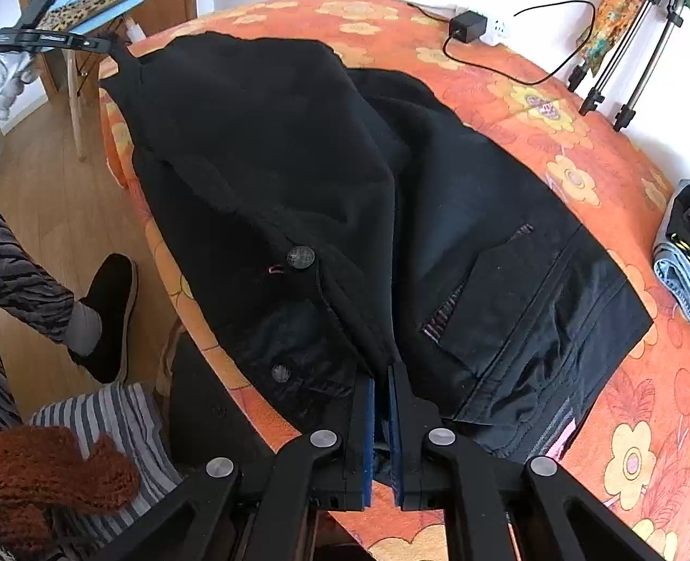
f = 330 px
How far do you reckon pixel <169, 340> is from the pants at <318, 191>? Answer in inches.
approx 19 inches
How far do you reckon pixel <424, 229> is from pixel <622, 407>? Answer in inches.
approx 8 inches
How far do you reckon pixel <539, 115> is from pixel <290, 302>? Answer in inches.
approx 15 inches
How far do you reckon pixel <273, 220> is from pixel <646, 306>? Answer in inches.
approx 13 inches
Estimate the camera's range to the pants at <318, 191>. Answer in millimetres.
Its depth is about 190 millimetres.
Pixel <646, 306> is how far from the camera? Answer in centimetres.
Its depth is about 21 centimetres.
